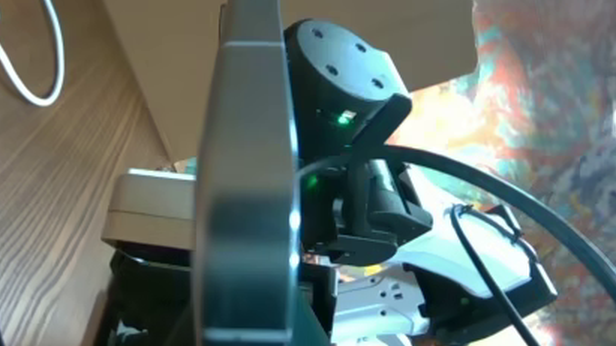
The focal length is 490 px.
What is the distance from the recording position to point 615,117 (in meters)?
2.517

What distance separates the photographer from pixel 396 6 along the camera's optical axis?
0.879 metres

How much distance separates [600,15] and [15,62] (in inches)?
104.17

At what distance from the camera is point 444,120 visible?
8.540 feet

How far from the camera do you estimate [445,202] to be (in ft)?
1.201

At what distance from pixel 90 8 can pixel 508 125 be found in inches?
92.92

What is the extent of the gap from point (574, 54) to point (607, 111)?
0.398 metres

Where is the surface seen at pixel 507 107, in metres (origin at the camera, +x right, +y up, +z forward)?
(1.005, 0.342, 2.602)

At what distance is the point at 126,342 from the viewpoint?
1.730 feet

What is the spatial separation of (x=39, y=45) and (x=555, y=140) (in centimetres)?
271.4

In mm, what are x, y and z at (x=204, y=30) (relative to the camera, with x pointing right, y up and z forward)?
(-190, 261, 863)

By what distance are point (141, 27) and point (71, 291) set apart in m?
0.526

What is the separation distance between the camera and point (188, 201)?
15.6 centimetres

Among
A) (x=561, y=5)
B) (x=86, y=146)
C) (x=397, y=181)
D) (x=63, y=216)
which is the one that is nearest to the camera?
(x=397, y=181)

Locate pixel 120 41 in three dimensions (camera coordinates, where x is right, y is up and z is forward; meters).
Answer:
(-0.348, 0.244, 0.853)

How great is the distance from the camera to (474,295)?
470 mm

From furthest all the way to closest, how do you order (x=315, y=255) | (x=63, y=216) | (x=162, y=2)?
(x=162, y=2) > (x=63, y=216) > (x=315, y=255)

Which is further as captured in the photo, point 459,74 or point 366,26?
point 459,74

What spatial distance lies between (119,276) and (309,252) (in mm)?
127

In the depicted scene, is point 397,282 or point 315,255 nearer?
point 315,255

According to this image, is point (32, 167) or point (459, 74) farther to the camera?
point (459, 74)

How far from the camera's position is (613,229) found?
120.90 inches

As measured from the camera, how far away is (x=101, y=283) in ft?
1.895
